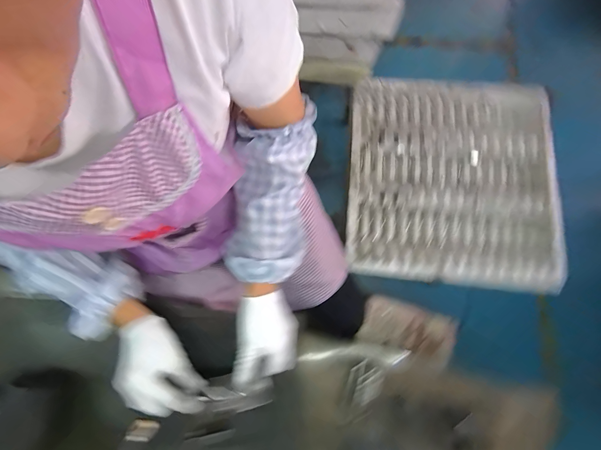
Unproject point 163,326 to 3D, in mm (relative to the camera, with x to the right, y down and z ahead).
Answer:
(-192, 142, 389)

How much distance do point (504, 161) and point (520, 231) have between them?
0.687 feet

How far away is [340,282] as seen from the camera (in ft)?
2.040

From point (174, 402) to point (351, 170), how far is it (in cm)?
62.9

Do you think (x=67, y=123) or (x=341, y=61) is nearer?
(x=67, y=123)

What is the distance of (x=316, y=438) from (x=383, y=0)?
0.845 metres

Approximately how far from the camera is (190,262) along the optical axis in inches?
18.66

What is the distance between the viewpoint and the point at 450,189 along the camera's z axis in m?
0.749

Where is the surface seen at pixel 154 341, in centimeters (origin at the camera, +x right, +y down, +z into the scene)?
(-19.6, 15.7, 37.3)

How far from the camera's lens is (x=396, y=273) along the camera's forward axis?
0.689 m

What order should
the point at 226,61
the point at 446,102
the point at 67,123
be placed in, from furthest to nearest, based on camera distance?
the point at 446,102
the point at 226,61
the point at 67,123

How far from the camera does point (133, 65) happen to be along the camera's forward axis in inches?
7.38

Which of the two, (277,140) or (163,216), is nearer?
(163,216)

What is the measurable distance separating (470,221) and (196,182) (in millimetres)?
745

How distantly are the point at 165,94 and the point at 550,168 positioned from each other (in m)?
0.980

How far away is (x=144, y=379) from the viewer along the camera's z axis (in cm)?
34.3

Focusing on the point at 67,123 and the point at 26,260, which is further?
the point at 26,260

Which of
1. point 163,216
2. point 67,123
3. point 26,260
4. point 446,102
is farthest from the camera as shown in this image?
point 446,102

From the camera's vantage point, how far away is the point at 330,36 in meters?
0.738

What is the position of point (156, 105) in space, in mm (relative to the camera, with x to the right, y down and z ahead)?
(-109, -91, 210)

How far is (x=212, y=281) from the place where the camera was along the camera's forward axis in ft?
1.875

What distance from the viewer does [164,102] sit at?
212mm

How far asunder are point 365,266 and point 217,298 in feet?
1.190
